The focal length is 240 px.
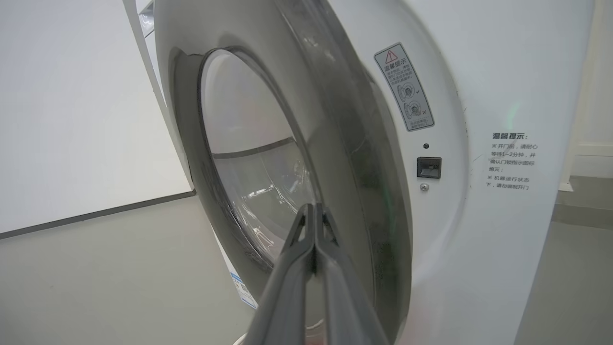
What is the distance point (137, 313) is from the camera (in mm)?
804

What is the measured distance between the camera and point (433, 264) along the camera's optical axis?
0.277m

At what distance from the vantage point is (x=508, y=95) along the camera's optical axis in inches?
6.81

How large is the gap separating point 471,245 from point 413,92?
6.37 inches

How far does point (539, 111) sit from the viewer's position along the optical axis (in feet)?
0.543

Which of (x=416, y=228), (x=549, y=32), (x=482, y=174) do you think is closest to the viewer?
(x=549, y=32)

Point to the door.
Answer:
(345,143)

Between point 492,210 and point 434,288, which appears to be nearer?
point 492,210

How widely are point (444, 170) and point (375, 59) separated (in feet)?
0.434

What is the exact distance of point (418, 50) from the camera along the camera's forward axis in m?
0.207

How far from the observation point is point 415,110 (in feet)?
0.759

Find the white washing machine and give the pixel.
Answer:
(503, 95)

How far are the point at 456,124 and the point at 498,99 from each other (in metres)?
0.039

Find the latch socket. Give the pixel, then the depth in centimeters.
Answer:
(428, 167), 24.6 centimeters

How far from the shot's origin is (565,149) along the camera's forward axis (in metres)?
0.165

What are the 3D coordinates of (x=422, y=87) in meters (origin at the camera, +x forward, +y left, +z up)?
(0.219, -0.109, 0.098)

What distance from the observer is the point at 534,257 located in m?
0.201

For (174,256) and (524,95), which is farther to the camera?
(174,256)

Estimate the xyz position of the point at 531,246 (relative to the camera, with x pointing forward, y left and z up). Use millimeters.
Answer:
(199, -197, -47)
